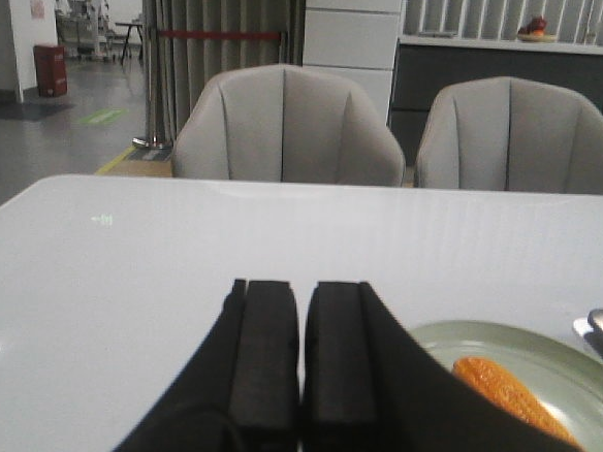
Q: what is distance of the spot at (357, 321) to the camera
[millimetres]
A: 100 mm
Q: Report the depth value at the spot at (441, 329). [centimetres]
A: 44.4 cm
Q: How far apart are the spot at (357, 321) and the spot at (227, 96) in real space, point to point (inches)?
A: 42.4 in
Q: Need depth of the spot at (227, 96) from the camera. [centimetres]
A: 111.8 cm
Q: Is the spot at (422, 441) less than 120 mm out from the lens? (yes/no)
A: Yes
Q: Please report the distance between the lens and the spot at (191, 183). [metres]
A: 0.890 m
